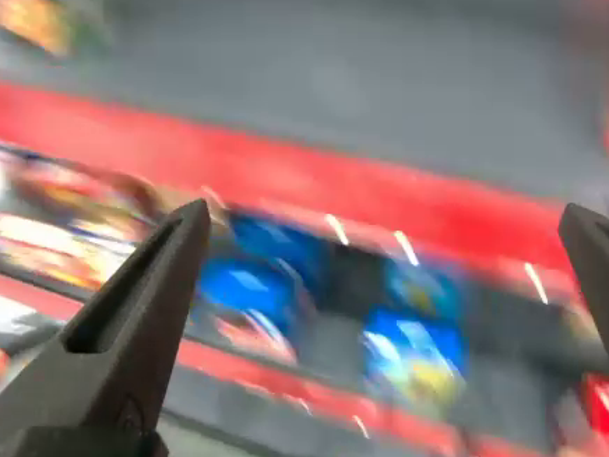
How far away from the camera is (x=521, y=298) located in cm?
60.4

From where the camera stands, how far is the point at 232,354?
0.616m

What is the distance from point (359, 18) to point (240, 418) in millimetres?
828

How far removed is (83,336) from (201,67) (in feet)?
0.805

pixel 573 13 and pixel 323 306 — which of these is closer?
pixel 573 13

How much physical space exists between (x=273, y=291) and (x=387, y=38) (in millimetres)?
304

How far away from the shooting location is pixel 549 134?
0.230 meters

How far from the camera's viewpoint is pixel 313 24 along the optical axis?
0.318 metres

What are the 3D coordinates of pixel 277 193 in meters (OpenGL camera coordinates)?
(-0.015, 0.020, -0.263)

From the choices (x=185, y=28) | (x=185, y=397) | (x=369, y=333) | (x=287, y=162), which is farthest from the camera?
(x=185, y=397)

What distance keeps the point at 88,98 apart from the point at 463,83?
22.4 cm

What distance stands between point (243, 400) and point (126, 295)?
0.928 m

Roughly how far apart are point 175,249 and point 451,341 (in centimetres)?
41.0

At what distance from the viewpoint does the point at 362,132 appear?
0.245 meters

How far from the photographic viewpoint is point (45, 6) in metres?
0.343

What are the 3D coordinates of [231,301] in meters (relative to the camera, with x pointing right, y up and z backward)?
(-0.081, -0.082, -0.527)

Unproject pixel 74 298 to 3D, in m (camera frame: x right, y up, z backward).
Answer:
(-0.329, -0.101, -0.698)

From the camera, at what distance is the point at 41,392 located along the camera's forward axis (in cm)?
7.3

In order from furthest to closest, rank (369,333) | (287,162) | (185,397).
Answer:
(185,397) > (369,333) > (287,162)

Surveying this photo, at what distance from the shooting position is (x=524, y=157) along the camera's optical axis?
22.2cm

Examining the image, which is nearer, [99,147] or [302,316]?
[99,147]

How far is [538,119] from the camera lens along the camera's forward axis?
0.238 m
